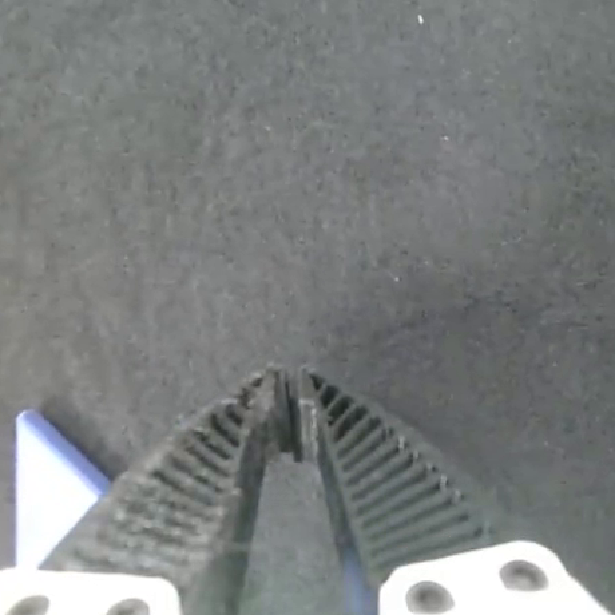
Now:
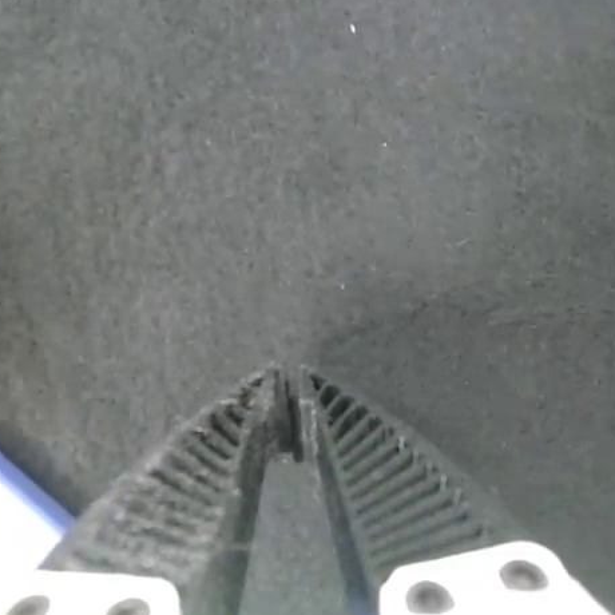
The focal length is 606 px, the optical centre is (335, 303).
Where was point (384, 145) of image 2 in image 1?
[445, 138]
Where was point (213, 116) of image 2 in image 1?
[274, 102]
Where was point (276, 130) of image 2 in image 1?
[337, 118]
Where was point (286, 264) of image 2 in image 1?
[341, 254]
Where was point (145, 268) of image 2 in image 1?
[201, 251]
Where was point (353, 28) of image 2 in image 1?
[421, 18]
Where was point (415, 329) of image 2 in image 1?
[465, 325]
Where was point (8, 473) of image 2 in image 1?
[62, 448]
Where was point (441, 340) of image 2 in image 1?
[491, 337]
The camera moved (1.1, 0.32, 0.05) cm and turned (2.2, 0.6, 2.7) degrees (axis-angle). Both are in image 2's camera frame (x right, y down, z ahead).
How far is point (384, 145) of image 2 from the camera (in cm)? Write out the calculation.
Match in image 1: (445, 138)
Lens distortion: small
Corrected for the turn = (445, 138) rotated by (-2.2, -0.6, -2.7) degrees = (430, 158)
Shift in x = 430 - 384 = 46 px
Pixels from centre = 430 - 335 = 95 px
Depth = (focal length * move right - pixels from centre * move ahead) / shift = (606 * 1.1 - 95 * 0.05) / 46 = (666.6 - 4.75) / 46 = 661.85 / 46 = 14.4 cm
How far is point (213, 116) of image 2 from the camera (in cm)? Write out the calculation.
Match in image 1: (274, 102)
Lens distortion: small
Corrected for the turn = (274, 102) rotated by (-2.2, -0.6, -2.7) degrees = (260, 130)
Shift in x = 260 - 213 = 47 px
Pixels from centre = 260 - 335 = -75 px
Depth = (focal length * move right - pixels from centre * move ahead) / shift = (606 * 1.1 - (-75) * 0.05) / 47 = (666.6 - (-3.75)) / 47 = 670.35 / 47 = 14.3 cm
